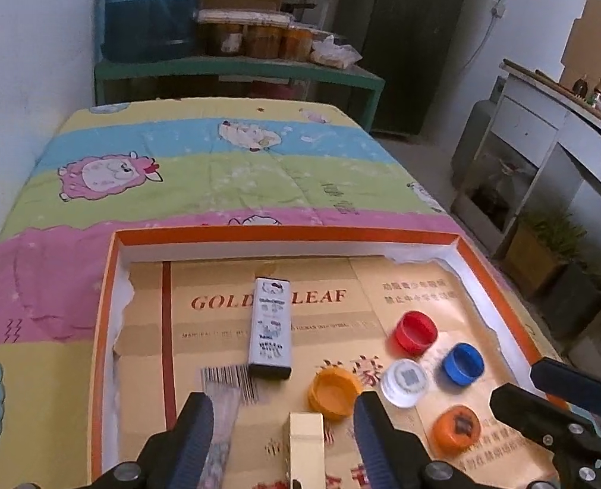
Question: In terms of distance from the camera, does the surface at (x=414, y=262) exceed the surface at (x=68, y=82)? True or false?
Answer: false

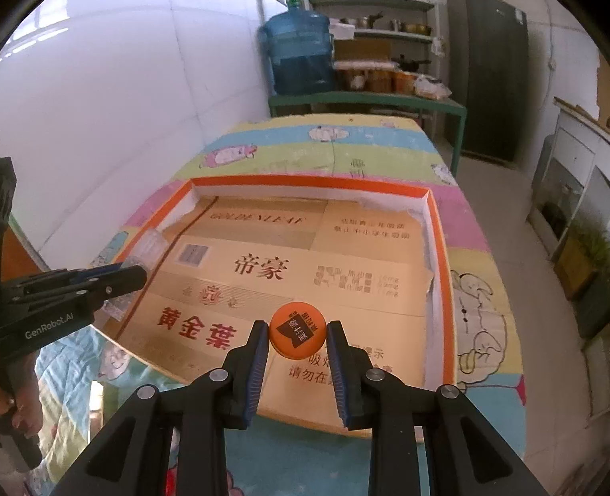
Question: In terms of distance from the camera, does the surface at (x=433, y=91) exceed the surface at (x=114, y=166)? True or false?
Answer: true

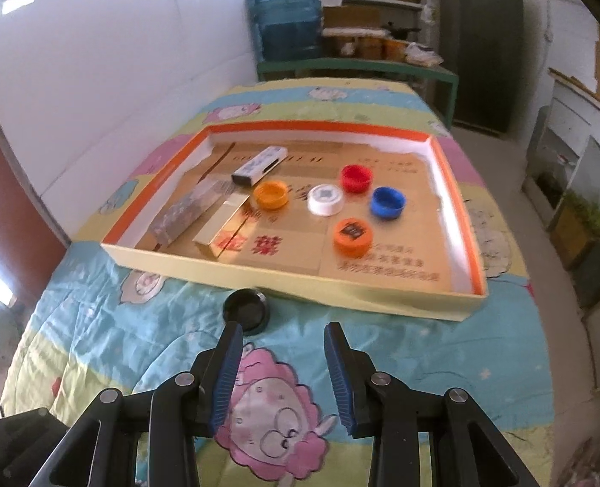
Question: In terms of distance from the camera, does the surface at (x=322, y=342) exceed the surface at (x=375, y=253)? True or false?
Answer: false

